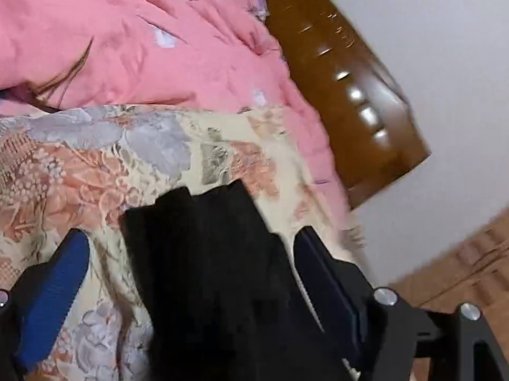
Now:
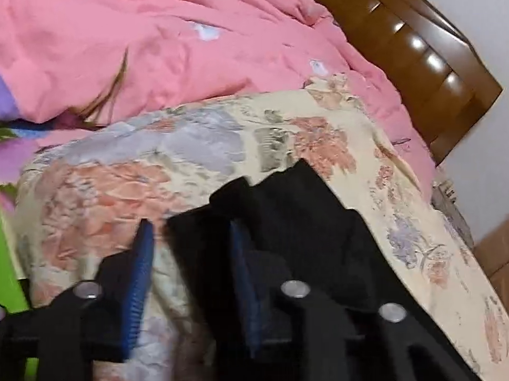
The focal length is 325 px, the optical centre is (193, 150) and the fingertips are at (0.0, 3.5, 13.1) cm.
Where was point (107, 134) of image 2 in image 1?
[66, 117]
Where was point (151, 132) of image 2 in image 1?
[113, 125]
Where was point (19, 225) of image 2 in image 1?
out of view
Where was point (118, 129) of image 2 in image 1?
[76, 115]
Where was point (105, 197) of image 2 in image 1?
[70, 178]
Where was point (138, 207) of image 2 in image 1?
[100, 194]
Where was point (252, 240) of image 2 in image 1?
[192, 244]
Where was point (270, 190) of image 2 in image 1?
[213, 202]
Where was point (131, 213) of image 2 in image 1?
[93, 199]
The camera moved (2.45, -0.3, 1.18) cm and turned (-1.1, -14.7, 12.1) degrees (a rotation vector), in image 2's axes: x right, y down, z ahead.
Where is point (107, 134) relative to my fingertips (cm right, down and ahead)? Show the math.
Match in image 1: (66, 117)
Lens distortion: too large to triangulate
Estimated depth ≈ 20.0 cm
Right of the camera ≈ -5.5 cm
Down from the camera ≈ -1.0 cm
Offset = (right, down, depth) − fingertips = (-5.5, -1.0, 20.0) − (0.0, 3.5, 13.1) = (-5.5, -4.5, 6.9) cm
Between the fingers? no
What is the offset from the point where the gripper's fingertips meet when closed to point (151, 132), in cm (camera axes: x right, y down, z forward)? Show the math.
Match in image 1: (113, 125)
Lens distortion: small
Without the rotation = (113, 125) rotated by (1.1, 14.7, -12.1) degrees = (193, 128)
Disparity in x = 193 − 151 = 42 px
Pixels from centre = 193 − 193 = 0 px
Depth = (focal length × move right − pixels from centre × move ahead) ÷ disparity = (325 × 2.45 − 0 × 1.18) ÷ 42 = (796.25 − 0) ÷ 42 = 796.25 ÷ 42 = 19.0 cm
Right of the camera = (x − centre x) × depth ÷ focal length = (151 − 193) × 19.0 ÷ 325 = -2.5 cm
Down from the camera = (y − centre y) × depth ÷ focal length = (132 − 150) × 19.0 ÷ 325 = -1.1 cm
Offset = (right, down, depth) − fingertips = (-2.5, -1.1, 19.0) − (0.0, 3.5, 13.1) = (-2.5, -4.6, 5.9) cm
Between the fingers? no
